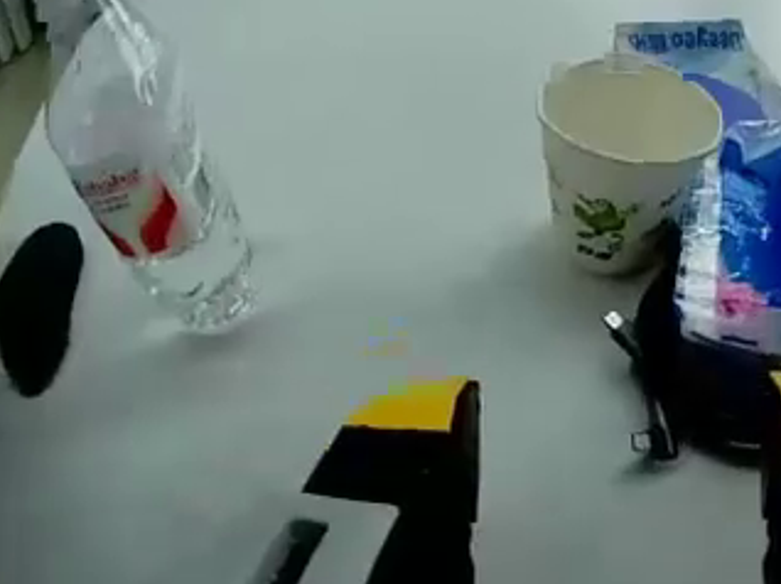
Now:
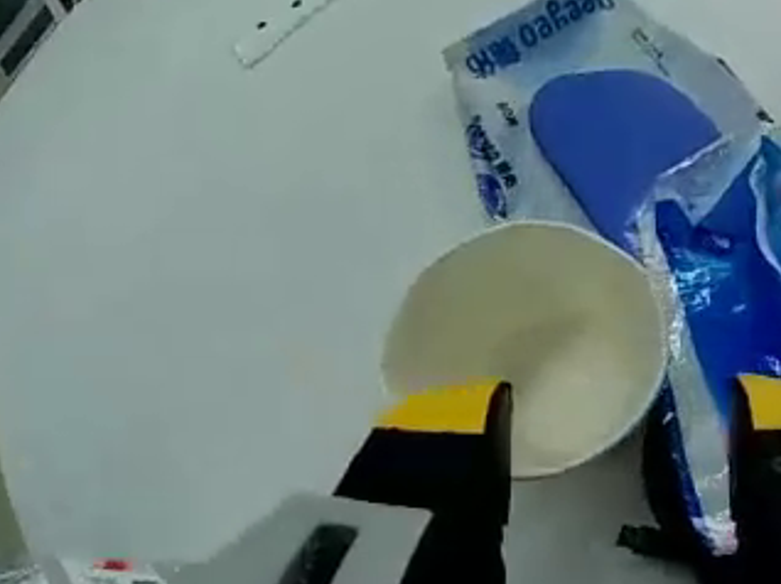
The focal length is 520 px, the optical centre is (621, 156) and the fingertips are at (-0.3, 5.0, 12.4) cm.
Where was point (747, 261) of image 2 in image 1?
[775, 202]
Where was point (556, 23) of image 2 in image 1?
[699, 41]
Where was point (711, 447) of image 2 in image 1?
[705, 292]
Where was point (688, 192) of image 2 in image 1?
[748, 140]
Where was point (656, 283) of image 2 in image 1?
[709, 179]
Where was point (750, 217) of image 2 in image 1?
out of view
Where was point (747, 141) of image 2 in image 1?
out of view
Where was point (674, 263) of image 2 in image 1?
[724, 183]
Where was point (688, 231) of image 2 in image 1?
[740, 166]
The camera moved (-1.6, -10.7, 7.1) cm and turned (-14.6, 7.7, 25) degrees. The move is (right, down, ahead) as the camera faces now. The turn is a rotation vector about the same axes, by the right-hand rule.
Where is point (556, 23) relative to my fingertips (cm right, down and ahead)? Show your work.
In image 1: (699, 41)
Lens distortion: small
Corrected for the turn = (699, 41) rotated by (14.6, -7.7, -25) degrees = (543, -114)
Parallax in y = -114 - 23 = -137 px
Pixels from centre = -114 - 156 = -270 px
Depth = (focal length * move down - pixels from centre * move ahead) / parallax = (520 * (-10.7) - (-270) * 7.1) / (-137) = (-5564 - (-1917)) / (-137) = -3647 / (-137) = 26.6 cm
Right of the camera: about -3.5 cm
Down from the camera: about -7.0 cm
Offset = (right, down, depth) - fingertips = (-3.5, -7.0, 26.6) - (-0.3, 5.0, 12.4) = (-3.2, -12.0, 14.2) cm
Is that point where the fingertips would close? no
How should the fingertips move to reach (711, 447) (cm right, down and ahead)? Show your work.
In image 1: (705, 292)
Lens distortion: too large to triangulate
Estimated depth: about 13.9 cm
Right of the camera: about 2.7 cm
Down from the camera: about 8.9 cm
Offset = (right, down, depth) - fingertips = (2.7, 8.9, 13.9) - (-0.3, 5.0, 12.4) = (3.0, 3.9, 1.5) cm
Is that point where the fingertips would close? no
